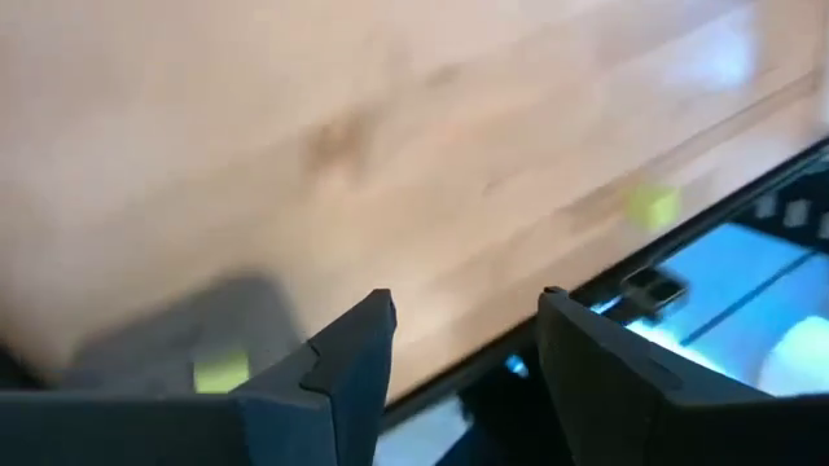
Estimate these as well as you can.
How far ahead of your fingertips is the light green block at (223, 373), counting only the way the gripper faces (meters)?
About 0.108 meters
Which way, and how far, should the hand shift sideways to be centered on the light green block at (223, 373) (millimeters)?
Left: 126 millimeters
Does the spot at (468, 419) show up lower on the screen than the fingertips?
Yes
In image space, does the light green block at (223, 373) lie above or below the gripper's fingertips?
Below
